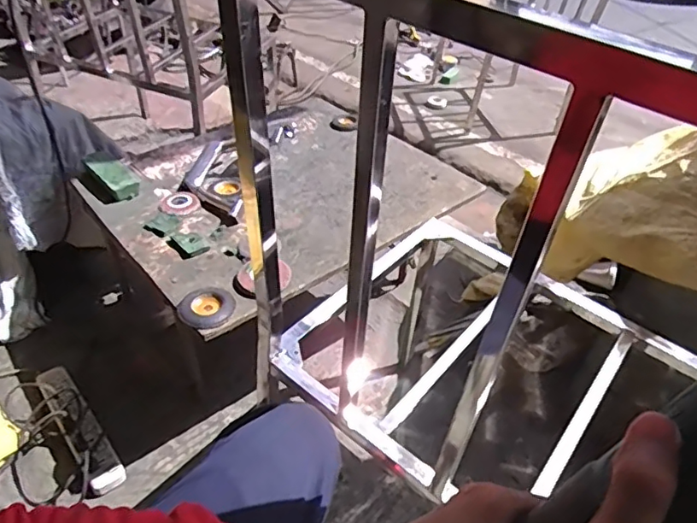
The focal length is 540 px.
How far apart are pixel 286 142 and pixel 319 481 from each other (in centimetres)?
98.1

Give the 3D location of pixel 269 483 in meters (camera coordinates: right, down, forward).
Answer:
(-0.079, 0.222, 0.541)

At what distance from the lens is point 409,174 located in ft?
4.289

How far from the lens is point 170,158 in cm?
134.7

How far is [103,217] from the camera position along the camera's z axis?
110.0 cm

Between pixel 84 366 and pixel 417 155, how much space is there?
37.15 inches

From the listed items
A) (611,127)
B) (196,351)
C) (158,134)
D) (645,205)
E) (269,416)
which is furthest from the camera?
(611,127)

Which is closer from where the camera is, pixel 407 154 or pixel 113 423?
pixel 113 423

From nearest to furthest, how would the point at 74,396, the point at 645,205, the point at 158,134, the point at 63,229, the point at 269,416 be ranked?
the point at 269,416
the point at 645,205
the point at 74,396
the point at 63,229
the point at 158,134

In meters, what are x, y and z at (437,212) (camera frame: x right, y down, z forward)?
(0.198, -0.111, 1.190)

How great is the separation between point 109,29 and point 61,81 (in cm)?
36.5

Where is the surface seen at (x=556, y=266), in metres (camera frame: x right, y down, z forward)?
(0.467, 0.009, 1.205)

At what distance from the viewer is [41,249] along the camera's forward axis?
1398mm

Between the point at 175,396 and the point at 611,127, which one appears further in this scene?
the point at 611,127

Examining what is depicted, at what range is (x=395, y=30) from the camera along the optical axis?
367mm

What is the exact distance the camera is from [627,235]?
0.989m

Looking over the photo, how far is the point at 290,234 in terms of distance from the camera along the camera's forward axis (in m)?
1.110

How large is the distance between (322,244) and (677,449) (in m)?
0.896

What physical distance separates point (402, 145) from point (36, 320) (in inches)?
40.75

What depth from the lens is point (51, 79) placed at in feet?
7.781

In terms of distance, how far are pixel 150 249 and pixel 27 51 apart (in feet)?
3.484

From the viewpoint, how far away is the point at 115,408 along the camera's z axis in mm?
1197

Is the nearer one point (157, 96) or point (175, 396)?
point (175, 396)
